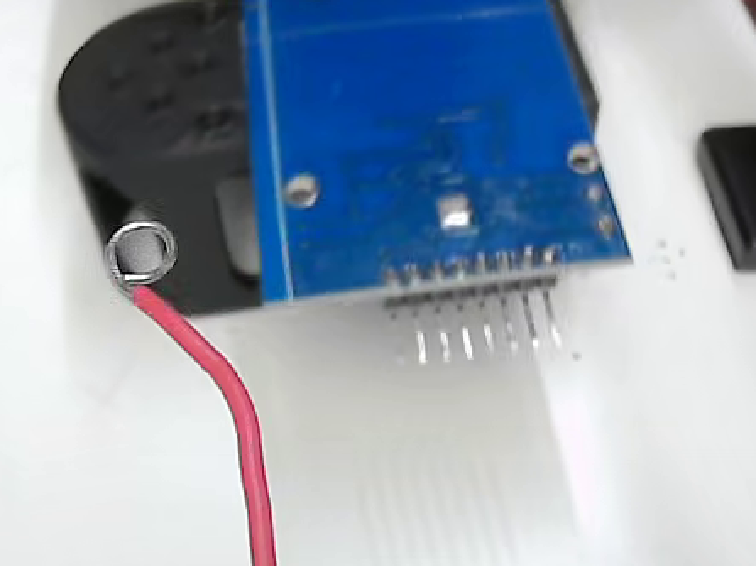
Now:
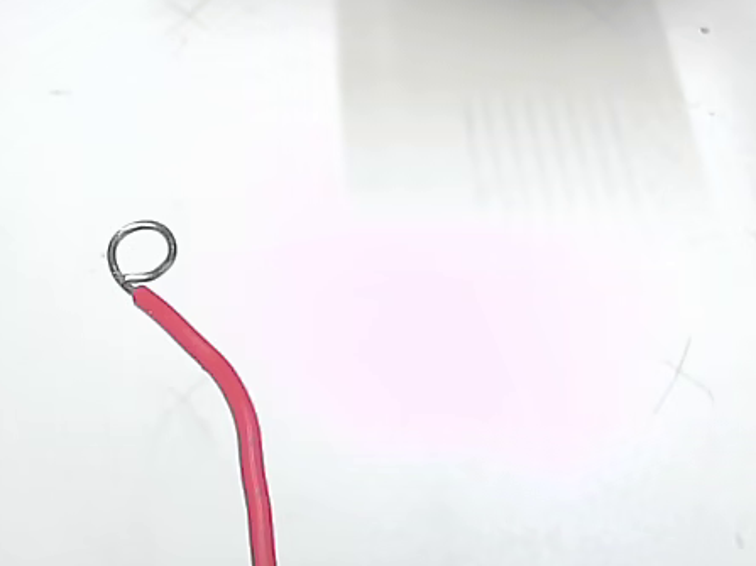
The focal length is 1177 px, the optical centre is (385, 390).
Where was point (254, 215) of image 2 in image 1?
out of view
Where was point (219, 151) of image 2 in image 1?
[139, 525]
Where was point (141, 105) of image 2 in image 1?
[66, 481]
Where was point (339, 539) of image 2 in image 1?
out of view
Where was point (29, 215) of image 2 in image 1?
out of view
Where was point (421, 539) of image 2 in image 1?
out of view
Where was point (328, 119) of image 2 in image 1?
[232, 485]
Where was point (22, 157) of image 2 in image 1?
out of view
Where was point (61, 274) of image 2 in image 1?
out of view
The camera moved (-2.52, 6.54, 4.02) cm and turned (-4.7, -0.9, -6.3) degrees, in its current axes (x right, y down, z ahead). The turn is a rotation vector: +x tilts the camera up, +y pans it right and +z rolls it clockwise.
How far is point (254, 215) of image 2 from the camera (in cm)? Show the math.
In image 1: out of view, so can't triangulate
Depth by eye ≈ 28.2 cm
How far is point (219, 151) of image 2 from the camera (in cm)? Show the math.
In image 1: (139, 525)
Lens distortion: too large to triangulate
Depth by eye ≈ 29.2 cm
